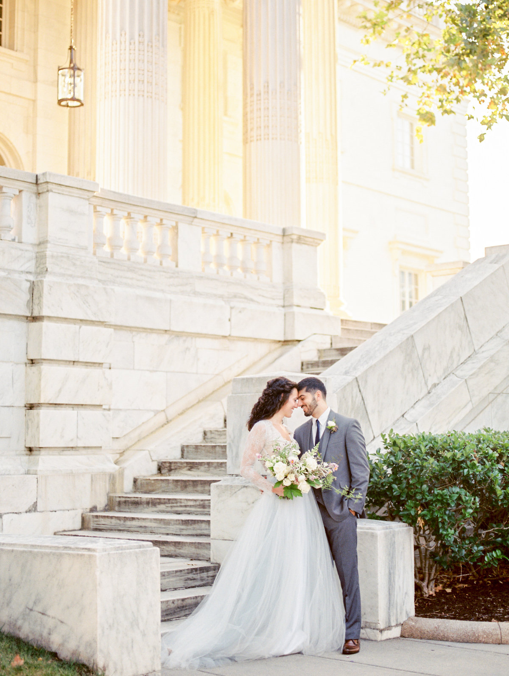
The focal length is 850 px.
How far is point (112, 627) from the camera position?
16.9 feet

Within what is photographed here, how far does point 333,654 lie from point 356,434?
1.58 metres

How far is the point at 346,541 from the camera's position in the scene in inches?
250

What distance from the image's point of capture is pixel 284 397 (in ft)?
22.0

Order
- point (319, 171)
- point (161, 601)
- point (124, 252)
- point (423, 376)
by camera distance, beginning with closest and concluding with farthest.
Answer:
point (161, 601) < point (423, 376) < point (124, 252) < point (319, 171)

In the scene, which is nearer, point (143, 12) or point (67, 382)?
point (67, 382)

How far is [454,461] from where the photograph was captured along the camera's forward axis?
285 inches

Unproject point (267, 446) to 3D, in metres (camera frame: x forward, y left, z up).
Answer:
(6.67, -0.10, -0.85)

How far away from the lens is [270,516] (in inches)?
254

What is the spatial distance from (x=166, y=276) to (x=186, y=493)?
10.2ft

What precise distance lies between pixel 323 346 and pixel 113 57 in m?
5.43

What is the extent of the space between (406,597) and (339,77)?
20.5m

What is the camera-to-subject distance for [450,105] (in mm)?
15359

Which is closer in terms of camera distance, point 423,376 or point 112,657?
point 112,657

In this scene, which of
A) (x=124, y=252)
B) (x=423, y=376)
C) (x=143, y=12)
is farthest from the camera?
(x=143, y=12)

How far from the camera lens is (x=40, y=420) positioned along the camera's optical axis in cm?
935

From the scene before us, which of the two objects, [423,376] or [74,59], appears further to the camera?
[74,59]

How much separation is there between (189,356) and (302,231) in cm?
288

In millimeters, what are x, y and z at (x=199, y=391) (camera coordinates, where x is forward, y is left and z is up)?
(11328, 738, -718)

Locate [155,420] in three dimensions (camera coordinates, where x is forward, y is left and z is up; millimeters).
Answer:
(10805, 1259, -1051)

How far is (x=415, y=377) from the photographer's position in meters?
8.98

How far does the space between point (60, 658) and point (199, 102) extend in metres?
15.6

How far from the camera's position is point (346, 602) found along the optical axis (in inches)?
246
